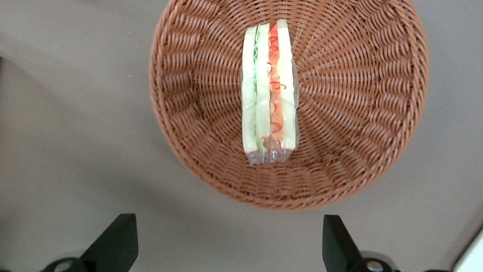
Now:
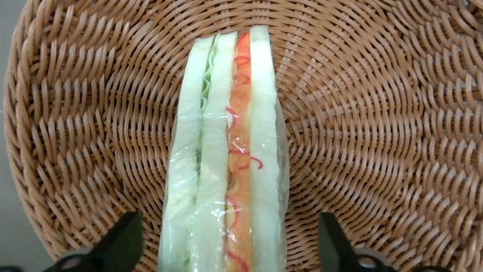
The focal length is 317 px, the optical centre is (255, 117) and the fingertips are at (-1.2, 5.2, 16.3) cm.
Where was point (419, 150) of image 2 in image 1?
[377, 88]
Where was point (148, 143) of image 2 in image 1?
[219, 89]
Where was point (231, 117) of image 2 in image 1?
[270, 66]
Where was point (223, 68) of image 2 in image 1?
[263, 43]
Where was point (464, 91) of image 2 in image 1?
[395, 51]
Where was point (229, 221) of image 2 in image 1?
[272, 109]
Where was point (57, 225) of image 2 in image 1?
[175, 133]
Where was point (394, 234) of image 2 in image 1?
[363, 137]
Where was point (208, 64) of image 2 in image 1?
[255, 41]
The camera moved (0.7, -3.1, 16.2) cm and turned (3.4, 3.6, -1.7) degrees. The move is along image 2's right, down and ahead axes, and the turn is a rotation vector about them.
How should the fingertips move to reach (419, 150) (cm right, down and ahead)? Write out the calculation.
In image 1: (377, 88)
Lens distortion: small
Corrected for the turn = (377, 88) rotated by (-3.4, -3.6, 1.7) degrees = (355, 111)
Parallax in x = 355 - 419 = -64 px
Pixels from centre = 355 - 255 = 100 px
Depth = (focal length * move right - pixels from centre * move ahead) / parallax = (317 * 0.7 - 100 * 16.2) / (-64) = (221.9 - 1620) / (-64) = -1398.1 / (-64) = 21.8 cm
Right of the camera = (x - centre x) * depth / focal length = (419 - 255) * 21.8 / 317 = 11.3 cm
Down from the camera = (y - centre y) * depth / focal length = (150 - 117) * 21.8 / 317 = 2.3 cm
Offset = (right, down, depth) - fingertips = (11.3, 2.3, 21.8) - (-1.2, 5.2, 16.3) = (12.5, -2.9, 5.5) cm
Would closing now pinch that exact spot? no
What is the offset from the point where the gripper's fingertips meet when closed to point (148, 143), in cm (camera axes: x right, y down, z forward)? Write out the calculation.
In image 1: (219, 89)
Lens distortion: small
Corrected for the turn = (219, 89) rotated by (-3.4, -3.6, 1.7) degrees = (199, 106)
Parallax in x = 199 - 148 = 51 px
Pixels from centre = 199 - 255 = -56 px
Depth = (focal length * move right - pixels from centre * move ahead) / parallax = (317 * 0.7 - (-56) * 16.2) / 51 = (221.9 - (-907.2)) / 51 = 1129.1 / 51 = 22.1 cm
Right of the camera = (x - centre x) * depth / focal length = (148 - 255) * 22.1 / 317 = -7.5 cm
Down from the camera = (y - centre y) * depth / focal length = (143 - 117) * 22.1 / 317 = 1.8 cm
Offset = (right, down, depth) - fingertips = (-7.5, 1.8, 22.1) - (-1.2, 5.2, 16.3) = (-6.3, -3.4, 5.8) cm
Would closing now pinch that exact spot? no
